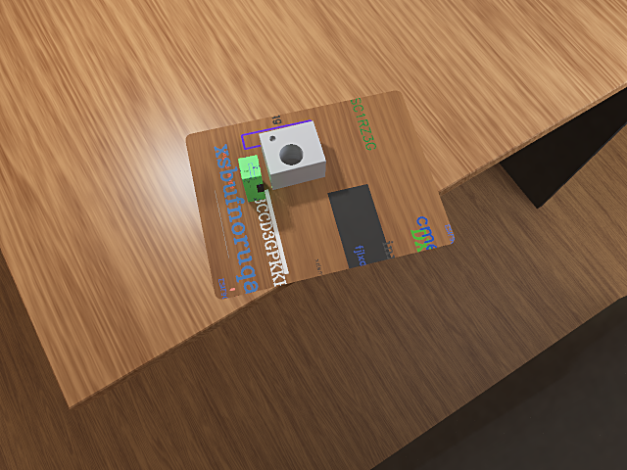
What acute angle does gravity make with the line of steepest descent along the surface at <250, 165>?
90 deg
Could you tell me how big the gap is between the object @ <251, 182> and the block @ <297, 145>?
0.012 m
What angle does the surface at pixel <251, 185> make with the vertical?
0 deg
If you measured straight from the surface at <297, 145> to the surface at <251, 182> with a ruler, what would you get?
0.093 m
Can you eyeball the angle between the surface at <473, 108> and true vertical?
90 deg
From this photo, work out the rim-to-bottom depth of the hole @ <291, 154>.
0.044 m
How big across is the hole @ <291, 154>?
0.035 m
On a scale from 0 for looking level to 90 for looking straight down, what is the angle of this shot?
70 deg
